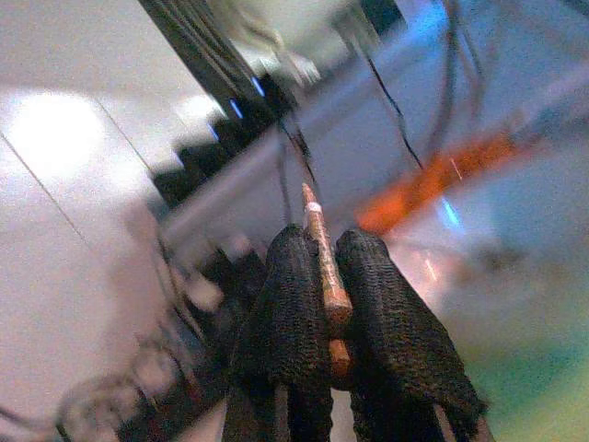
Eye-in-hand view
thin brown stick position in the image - 324,267
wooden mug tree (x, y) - not in view
